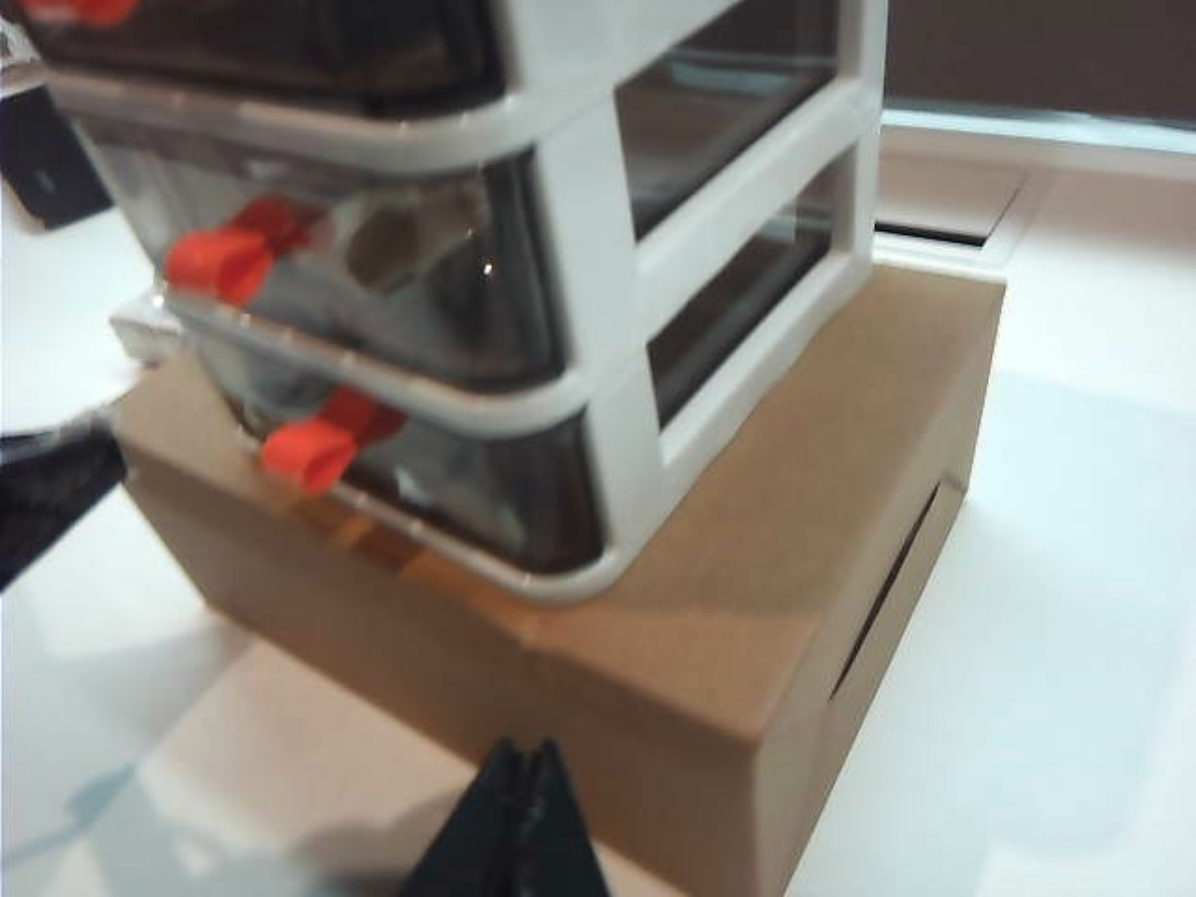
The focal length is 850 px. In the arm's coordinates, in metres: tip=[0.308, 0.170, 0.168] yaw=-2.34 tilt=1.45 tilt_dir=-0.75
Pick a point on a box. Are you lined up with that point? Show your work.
Box: pixel (783, 617)
Where the gripper would land, going straight down: below the image
Offset right in the image ≈ 0.039 m
Offset up in the image ≈ 0.065 m
Image right, in the arm's axes = (cos(yaw), sin(yaw)) = (cos(-2.34), sin(-2.34)) = (-0.696, -0.718)
Image up, in the arm's axes = (-sin(yaw), cos(yaw)) = (0.718, -0.696)
Move = offset right × image right + offset up × image up = 0.039 × (-0.696, -0.718) + 0.065 × (0.718, -0.696) = (0.020, -0.073) m
Target = tip + move = (0.308, 0.170) + (0.020, -0.073) = (0.328, 0.097) m
Distance to move = √(0.020² + (-0.073)²) = 0.076 m
Lined up (within 0.02 m)? 0.076 ≥ 0.02, so no
